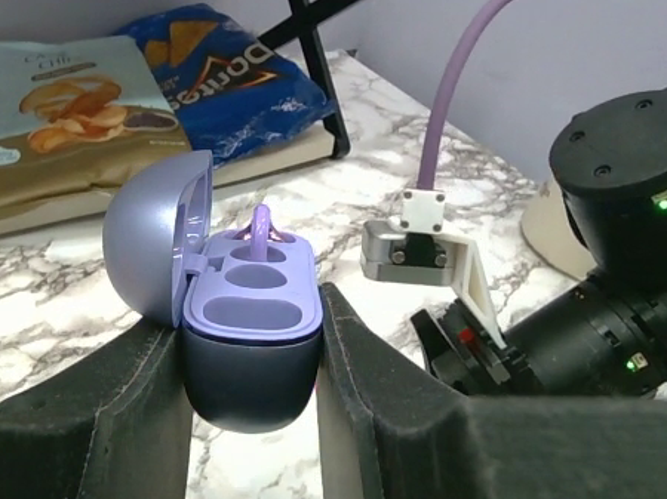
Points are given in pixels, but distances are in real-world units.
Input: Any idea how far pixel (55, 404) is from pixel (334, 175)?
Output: Estimated: 0.595 metres.
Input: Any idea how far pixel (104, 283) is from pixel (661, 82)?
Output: Estimated: 0.648 metres.
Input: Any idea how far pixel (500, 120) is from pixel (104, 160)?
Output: Estimated: 0.587 metres.
